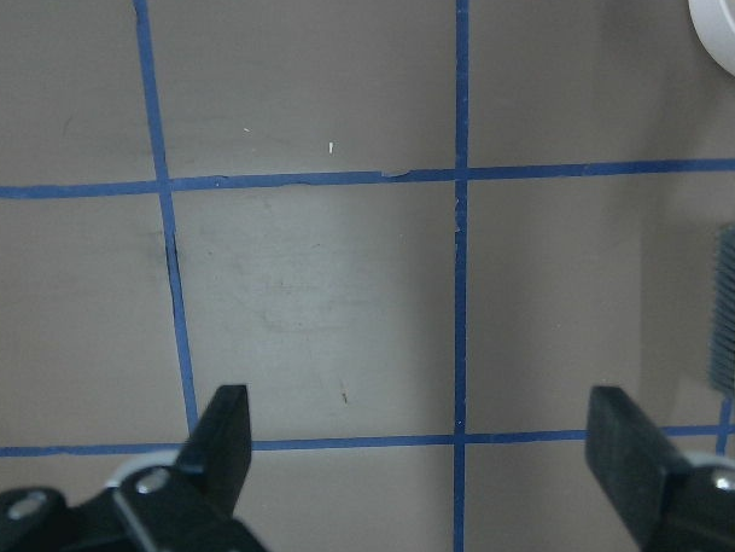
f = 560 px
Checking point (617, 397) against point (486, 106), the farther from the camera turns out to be point (486, 106).
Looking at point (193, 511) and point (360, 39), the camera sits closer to point (193, 511).
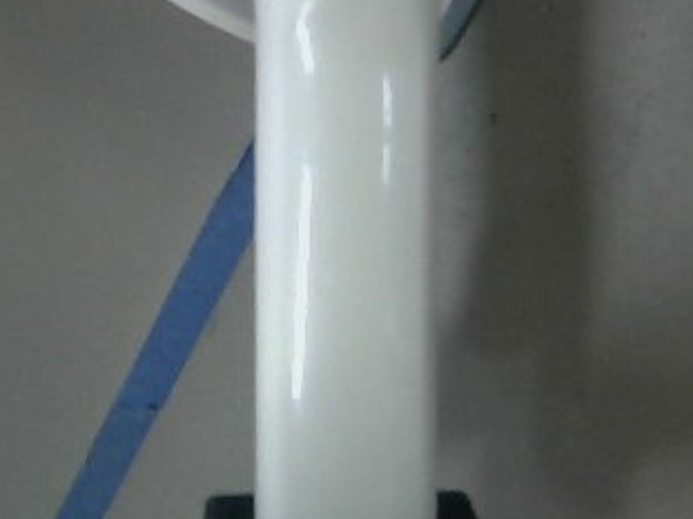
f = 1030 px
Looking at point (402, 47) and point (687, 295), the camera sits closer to point (402, 47).
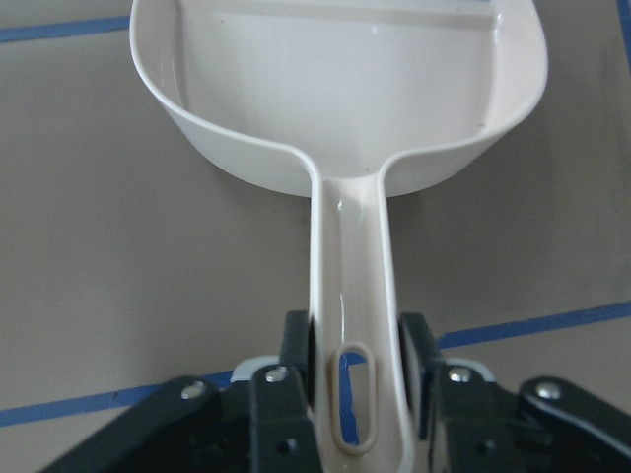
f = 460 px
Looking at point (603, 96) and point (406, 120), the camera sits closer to point (406, 120).
